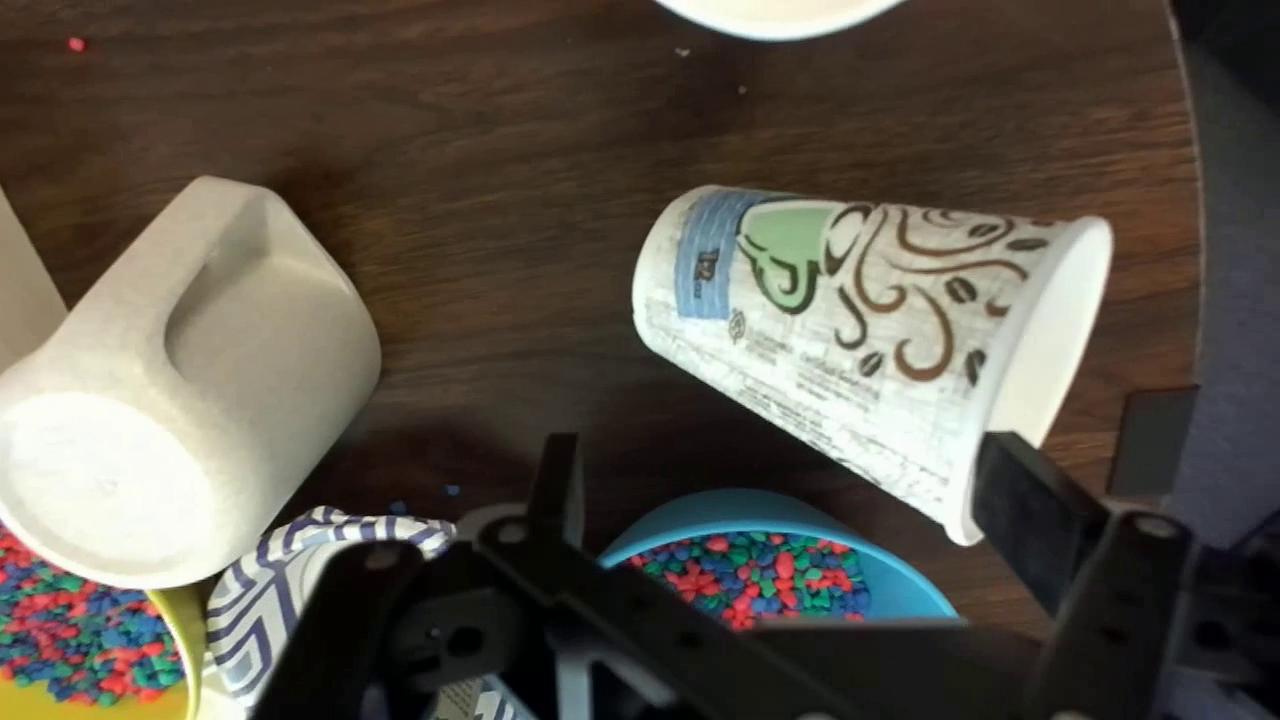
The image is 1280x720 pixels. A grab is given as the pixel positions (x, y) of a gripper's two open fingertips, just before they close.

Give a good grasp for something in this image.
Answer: [[912, 517], [914, 179]]

